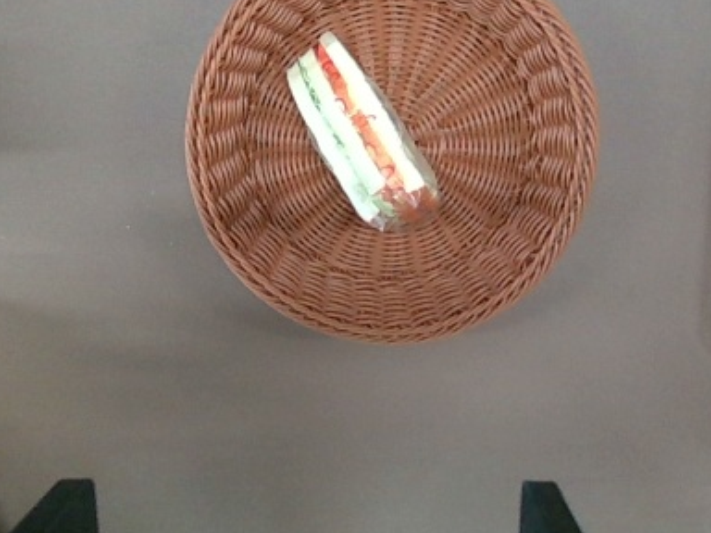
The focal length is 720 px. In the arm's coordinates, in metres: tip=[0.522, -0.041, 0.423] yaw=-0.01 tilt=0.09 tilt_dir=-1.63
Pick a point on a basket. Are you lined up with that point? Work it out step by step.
Basket: at (476, 58)
Going straight down, the gripper lands at: (351, 189)
Error right in the picture ~ 0.095 m
Error up in the picture ~ 0.100 m
Picture right, in the arm's axes = (cos(yaw), sin(yaw)) = (cos(-0.01), sin(-0.01)) = (1.000, -0.010)
Picture up, in the arm's axes = (-sin(yaw), cos(yaw)) = (0.010, 1.000)
Move = error right * picture right + error up * picture up = 0.095 * (1.000, -0.010) + 0.100 * (0.010, 1.000) = (0.096, 0.099) m
Target = tip + move = (0.522, -0.041) + (0.096, 0.099) = (0.618, 0.058) m
Length of the move = sqrt(0.096**2 + 0.099**2) = 0.138 m
Lined up (within 0.02 m)? 0.138 >= 0.02, so no
